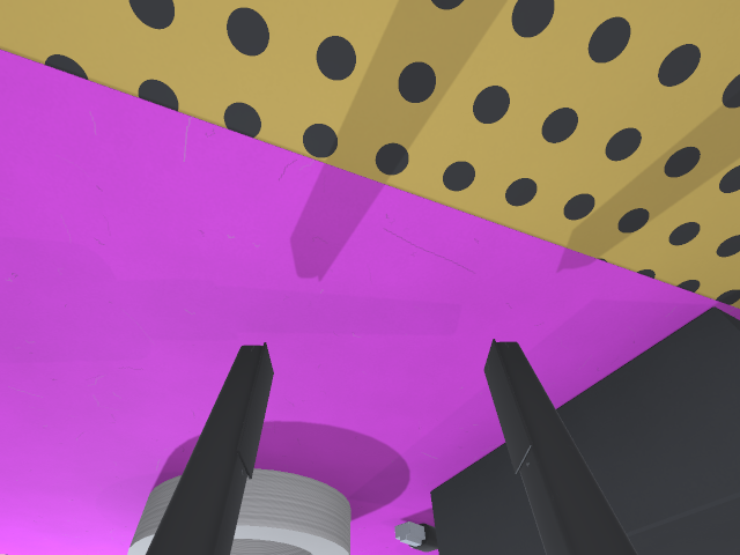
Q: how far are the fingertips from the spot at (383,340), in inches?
0.6 in

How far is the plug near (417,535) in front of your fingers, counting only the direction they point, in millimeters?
8 mm

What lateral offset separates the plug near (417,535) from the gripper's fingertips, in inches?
Right: 1.0 in

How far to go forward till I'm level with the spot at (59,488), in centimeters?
1.4 cm

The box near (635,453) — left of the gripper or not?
No

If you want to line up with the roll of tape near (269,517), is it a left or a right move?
Left

